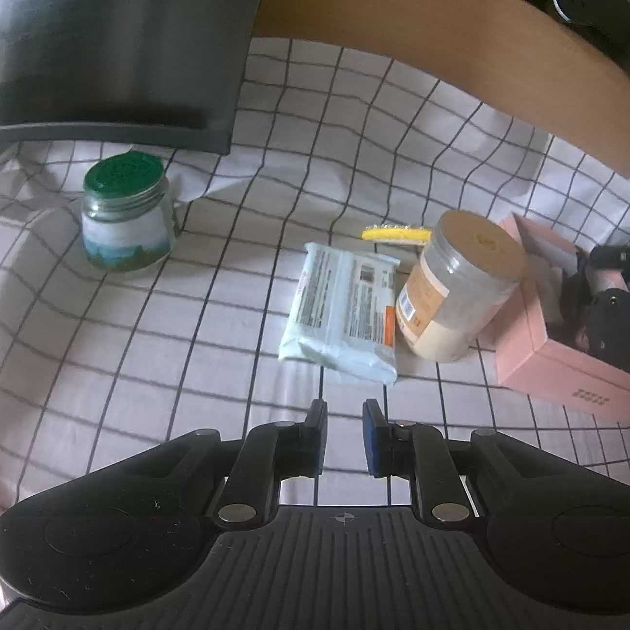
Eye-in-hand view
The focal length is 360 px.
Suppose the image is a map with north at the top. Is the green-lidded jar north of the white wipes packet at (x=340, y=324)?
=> yes
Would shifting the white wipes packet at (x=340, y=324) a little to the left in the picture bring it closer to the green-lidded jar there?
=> yes
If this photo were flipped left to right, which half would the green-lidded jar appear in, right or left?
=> right
